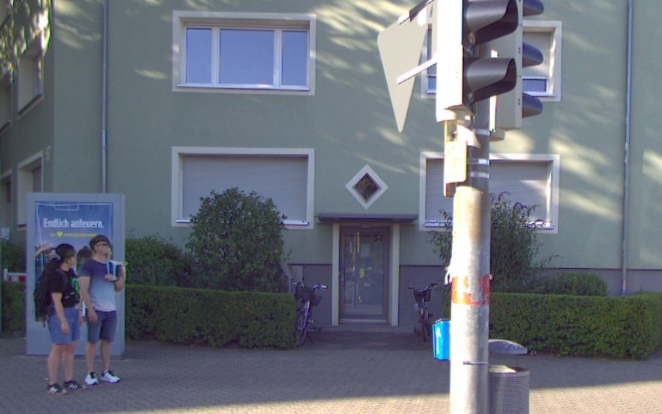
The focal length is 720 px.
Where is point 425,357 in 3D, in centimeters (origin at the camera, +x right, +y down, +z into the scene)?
(157, 238, 1169)

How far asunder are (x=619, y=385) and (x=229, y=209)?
7.57 metres

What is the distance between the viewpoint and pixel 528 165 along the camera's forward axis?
54.7 ft

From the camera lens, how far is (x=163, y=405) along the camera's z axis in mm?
7388

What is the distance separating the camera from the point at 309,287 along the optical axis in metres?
13.3

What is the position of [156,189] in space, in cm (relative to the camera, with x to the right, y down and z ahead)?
(-387, -34, 1632)

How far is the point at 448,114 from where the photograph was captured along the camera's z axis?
353cm

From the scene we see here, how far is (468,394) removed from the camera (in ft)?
27.8

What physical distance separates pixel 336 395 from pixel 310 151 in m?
8.92

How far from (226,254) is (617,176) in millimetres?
8969

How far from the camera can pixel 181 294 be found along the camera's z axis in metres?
12.6

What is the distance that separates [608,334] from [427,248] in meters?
4.78

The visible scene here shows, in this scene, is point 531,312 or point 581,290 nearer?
point 531,312

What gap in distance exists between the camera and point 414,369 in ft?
34.2

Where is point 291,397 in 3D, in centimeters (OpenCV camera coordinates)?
(-44, 205, 793)

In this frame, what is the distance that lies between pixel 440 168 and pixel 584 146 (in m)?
3.25

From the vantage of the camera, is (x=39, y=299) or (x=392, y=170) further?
(x=392, y=170)

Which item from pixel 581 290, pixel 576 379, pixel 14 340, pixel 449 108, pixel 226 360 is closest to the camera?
pixel 449 108

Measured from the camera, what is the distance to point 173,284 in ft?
44.4

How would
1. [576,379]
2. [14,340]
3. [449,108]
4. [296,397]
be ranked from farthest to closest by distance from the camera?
[14,340]
[576,379]
[296,397]
[449,108]

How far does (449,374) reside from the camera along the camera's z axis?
10090 mm

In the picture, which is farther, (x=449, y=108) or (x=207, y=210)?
(x=207, y=210)

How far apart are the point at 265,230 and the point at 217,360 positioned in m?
3.28
